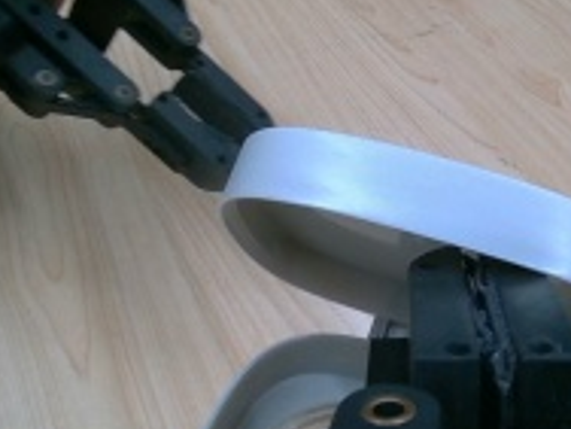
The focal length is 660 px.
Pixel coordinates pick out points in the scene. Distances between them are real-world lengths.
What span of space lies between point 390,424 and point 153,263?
25.2cm

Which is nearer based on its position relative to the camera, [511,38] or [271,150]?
[271,150]

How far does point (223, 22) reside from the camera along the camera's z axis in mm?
433

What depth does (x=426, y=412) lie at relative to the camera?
0.07m

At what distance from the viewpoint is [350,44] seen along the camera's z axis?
423mm

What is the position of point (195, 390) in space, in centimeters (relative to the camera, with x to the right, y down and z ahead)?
(-3.4, 6.9, 26.6)

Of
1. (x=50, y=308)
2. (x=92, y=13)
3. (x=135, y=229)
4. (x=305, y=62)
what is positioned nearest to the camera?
(x=92, y=13)

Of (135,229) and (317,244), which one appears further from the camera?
(135,229)

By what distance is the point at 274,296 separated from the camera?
0.967ft

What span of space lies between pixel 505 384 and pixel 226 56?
1.178 feet

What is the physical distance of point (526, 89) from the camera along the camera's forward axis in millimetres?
396

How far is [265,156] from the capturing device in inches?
4.16

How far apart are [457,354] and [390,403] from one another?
1.3 centimetres

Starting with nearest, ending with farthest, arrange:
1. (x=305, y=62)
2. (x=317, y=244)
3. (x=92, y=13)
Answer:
(x=317, y=244) → (x=92, y=13) → (x=305, y=62)

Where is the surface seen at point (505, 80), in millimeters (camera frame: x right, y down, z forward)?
(138, -84, 402)

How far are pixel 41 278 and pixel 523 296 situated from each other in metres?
0.26

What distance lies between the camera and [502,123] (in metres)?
0.37

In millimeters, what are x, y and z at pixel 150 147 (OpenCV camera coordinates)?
(-46, -23, 249)

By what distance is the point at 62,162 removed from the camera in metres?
0.35

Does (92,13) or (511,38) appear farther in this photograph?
(511,38)

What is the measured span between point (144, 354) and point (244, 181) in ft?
0.61

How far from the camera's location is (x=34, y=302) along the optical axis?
0.972 ft
